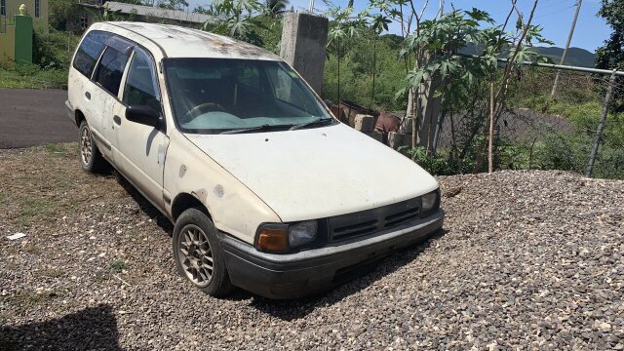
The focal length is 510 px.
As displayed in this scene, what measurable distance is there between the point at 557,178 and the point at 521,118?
69.6 inches

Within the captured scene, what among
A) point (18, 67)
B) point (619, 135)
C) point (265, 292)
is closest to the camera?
point (265, 292)

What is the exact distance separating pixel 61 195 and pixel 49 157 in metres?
1.73

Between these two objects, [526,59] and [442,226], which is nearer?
[442,226]

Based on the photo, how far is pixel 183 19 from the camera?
25.3m

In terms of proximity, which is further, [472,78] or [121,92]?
[472,78]

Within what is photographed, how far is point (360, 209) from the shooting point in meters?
3.49

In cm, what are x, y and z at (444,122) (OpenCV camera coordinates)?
(182, -73, 704)

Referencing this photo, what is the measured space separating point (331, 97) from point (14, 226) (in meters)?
11.5

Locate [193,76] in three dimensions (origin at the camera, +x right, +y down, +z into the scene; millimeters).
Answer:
(-1056, -882, 4559)

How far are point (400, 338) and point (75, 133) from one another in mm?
8239

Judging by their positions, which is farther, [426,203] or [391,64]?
[391,64]

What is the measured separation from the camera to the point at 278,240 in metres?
3.24

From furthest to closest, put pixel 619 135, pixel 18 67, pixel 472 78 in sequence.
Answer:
pixel 18 67, pixel 619 135, pixel 472 78

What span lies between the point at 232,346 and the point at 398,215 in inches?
58.8

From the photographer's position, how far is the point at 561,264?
332 cm

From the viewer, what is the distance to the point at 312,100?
202 inches

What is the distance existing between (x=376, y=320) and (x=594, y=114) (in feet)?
19.7

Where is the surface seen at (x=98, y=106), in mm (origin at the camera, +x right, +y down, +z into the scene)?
(-2275, -734, 5461)

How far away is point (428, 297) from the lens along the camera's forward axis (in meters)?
3.25

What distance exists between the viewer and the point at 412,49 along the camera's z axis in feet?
21.0

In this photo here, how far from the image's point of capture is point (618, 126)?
7.65 m

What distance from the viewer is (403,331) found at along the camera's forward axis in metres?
3.01
